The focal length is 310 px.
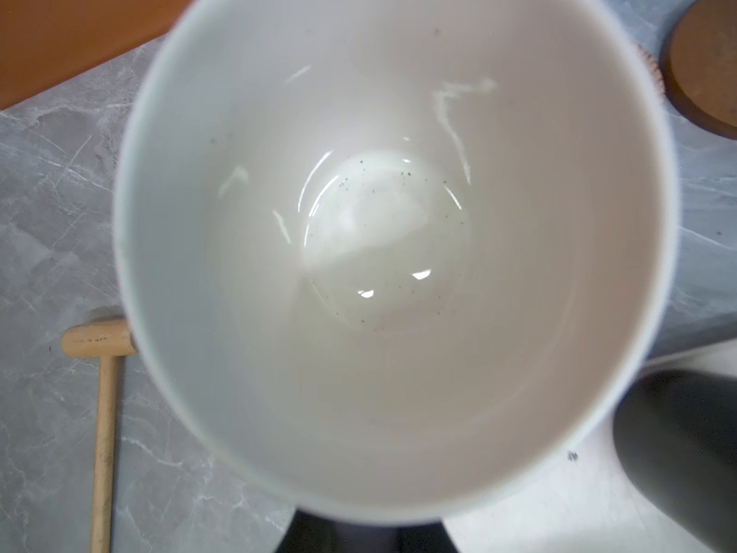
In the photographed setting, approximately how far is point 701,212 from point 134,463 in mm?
453

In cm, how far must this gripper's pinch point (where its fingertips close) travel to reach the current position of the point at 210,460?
21.0

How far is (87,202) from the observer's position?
31.2 cm

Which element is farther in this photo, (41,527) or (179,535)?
(41,527)

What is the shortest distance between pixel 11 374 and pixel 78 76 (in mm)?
305

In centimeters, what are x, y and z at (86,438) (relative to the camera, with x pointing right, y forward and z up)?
(-24.3, 26.8, -13.1)

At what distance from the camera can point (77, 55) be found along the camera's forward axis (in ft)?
1.160

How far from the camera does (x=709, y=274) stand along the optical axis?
19.9cm

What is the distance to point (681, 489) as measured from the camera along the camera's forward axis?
148 millimetres

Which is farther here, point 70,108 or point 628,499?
point 70,108

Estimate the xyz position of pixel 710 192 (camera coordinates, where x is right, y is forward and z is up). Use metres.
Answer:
(0.226, 0.205, 0.052)

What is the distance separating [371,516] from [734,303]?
27.1 centimetres

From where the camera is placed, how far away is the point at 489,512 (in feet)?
0.654

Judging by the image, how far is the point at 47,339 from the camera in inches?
11.58

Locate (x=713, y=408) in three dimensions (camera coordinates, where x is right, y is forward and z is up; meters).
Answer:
(0.159, 0.145, -0.057)

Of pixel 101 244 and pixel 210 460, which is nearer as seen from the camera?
pixel 210 460

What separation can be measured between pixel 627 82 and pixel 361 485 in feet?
0.229

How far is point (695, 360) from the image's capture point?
191 mm

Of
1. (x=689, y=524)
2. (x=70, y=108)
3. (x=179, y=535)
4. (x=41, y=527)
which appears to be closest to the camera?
(x=689, y=524)

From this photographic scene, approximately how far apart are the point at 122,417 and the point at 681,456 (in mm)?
377

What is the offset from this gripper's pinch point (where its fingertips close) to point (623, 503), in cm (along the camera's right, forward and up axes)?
(15.3, 9.2, -7.8)

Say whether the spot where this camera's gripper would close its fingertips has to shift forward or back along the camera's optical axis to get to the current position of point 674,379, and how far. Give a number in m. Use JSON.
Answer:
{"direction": "forward", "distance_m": 0.082}

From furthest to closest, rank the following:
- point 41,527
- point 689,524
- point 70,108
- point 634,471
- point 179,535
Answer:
point 70,108
point 41,527
point 179,535
point 634,471
point 689,524

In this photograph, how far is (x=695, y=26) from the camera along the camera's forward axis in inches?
8.37

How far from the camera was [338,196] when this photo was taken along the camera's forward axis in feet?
0.436

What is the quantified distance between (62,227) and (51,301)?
0.070 m

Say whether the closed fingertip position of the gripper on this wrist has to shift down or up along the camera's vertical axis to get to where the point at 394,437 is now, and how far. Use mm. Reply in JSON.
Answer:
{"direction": "up", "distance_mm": 18}
